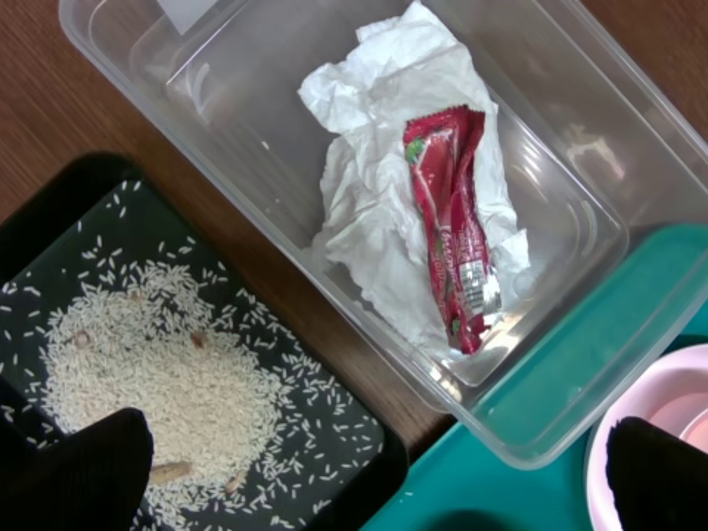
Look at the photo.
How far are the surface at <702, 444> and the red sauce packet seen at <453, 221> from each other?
22.7 centimetres
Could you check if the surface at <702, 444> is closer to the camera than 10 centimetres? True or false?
false
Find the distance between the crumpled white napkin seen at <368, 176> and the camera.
27.8 centimetres
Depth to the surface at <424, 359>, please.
32.4 centimetres
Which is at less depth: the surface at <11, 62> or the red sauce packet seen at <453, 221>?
the red sauce packet seen at <453, 221>
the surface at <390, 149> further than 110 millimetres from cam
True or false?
true
